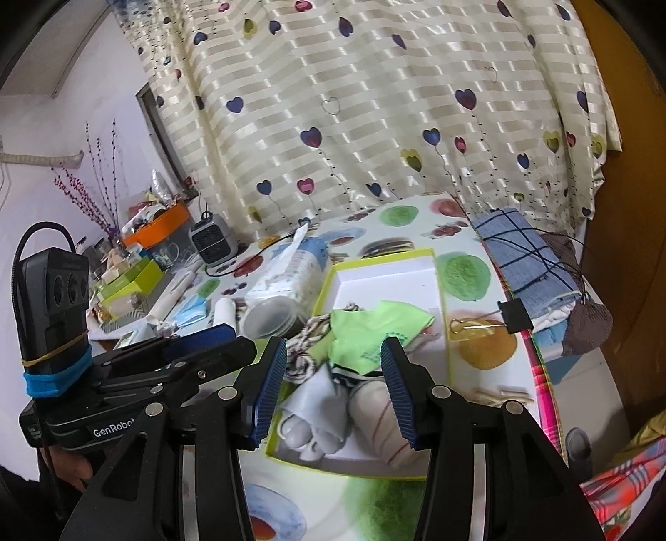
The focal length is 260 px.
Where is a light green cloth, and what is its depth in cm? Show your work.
Location: (359, 333)
Edges: (329, 345), (425, 327)
Size in pixels = sqrt((425 - 329)**2 + (345 - 327)**2) = 98 px
True size ~ 8.7 cm
Depth = focal length * true size / size in pixels = 260 * 8.7 / 98 = 23.1 cm
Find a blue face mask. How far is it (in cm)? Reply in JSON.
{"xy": [195, 308], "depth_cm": 46.2}
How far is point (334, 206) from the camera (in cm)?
73.9
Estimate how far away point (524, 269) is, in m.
0.483
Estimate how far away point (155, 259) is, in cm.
79.7
